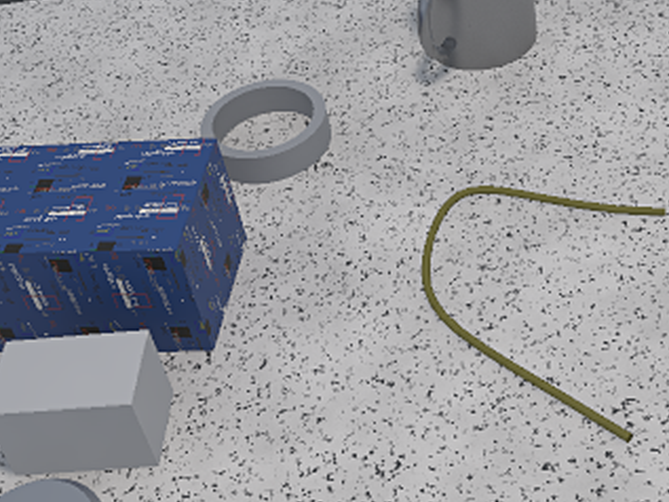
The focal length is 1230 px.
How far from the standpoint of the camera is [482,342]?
72.2 centimetres

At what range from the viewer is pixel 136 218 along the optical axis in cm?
72.8

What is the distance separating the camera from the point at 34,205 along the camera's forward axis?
0.76 meters

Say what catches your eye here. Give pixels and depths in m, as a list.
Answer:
- box (87,243): 0.719 m

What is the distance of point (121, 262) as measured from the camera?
28.25 inches

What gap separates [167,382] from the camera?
73.3 centimetres

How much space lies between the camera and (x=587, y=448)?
661mm

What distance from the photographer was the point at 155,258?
71.1 cm

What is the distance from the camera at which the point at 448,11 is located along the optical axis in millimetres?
899

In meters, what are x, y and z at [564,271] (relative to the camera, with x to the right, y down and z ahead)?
(0.143, 0.012, 0.759)

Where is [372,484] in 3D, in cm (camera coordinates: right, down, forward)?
(2.1, 12.7, 66.9)
